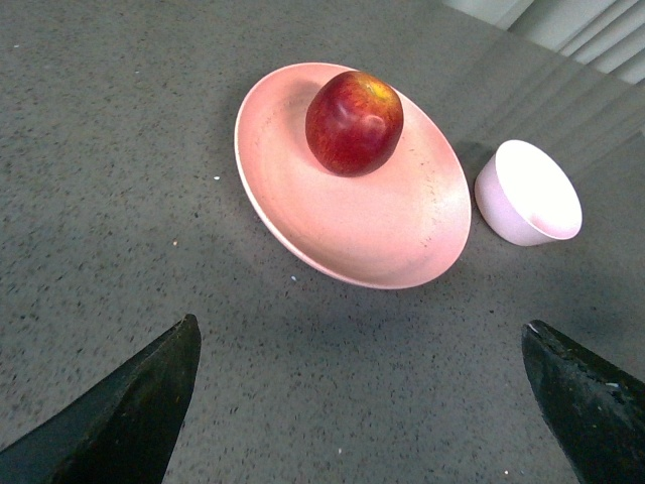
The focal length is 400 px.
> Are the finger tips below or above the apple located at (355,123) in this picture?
Below.
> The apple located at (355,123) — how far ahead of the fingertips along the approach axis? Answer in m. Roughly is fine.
Approx. 0.23 metres.
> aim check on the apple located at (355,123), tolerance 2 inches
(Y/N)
Y
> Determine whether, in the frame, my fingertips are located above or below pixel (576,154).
Below.
